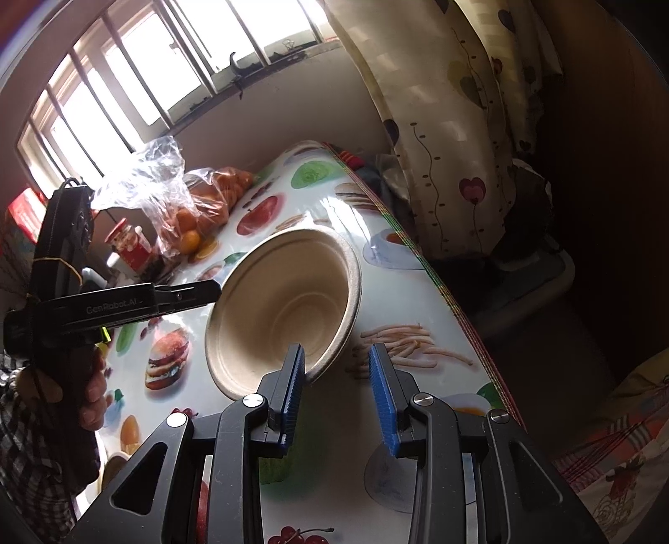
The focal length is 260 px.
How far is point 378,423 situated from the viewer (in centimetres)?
13.7

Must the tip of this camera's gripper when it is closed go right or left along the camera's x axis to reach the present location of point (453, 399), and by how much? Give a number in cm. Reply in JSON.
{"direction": "right", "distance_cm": 6.8}

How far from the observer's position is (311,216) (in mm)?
296

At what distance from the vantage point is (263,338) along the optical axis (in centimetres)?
19.9

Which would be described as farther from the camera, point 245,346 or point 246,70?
point 246,70

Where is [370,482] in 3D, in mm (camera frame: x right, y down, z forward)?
(21, 114, 115)

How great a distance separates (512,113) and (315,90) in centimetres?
50.7

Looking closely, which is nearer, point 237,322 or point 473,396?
point 473,396

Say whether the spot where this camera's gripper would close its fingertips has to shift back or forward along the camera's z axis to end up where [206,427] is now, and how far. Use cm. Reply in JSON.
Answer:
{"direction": "back", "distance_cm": 6.4}

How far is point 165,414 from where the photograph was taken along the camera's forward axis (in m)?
0.21

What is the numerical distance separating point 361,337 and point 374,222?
0.13 m

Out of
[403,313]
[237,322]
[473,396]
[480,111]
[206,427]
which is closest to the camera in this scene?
[206,427]

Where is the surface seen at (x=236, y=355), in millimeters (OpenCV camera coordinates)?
(-74, 54, 181)

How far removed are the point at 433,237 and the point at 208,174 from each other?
43.0cm

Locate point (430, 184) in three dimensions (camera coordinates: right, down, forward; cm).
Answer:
(14.8, -15.3, 35.4)

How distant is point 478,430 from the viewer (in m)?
0.06

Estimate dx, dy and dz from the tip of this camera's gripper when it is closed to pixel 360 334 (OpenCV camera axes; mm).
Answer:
(18, -1, 50)

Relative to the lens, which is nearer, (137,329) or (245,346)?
(245,346)

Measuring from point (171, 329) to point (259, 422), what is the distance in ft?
0.98

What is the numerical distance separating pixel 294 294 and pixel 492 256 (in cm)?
49.2

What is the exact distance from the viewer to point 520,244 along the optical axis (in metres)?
0.46

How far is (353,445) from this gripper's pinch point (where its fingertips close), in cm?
6.2

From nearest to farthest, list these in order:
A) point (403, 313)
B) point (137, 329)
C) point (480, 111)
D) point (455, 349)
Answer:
point (455, 349)
point (403, 313)
point (480, 111)
point (137, 329)

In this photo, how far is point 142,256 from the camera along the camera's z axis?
0.40 meters

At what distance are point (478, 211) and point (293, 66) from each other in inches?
19.80

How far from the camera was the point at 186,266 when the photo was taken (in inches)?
15.43

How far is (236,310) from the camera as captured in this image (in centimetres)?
19.6
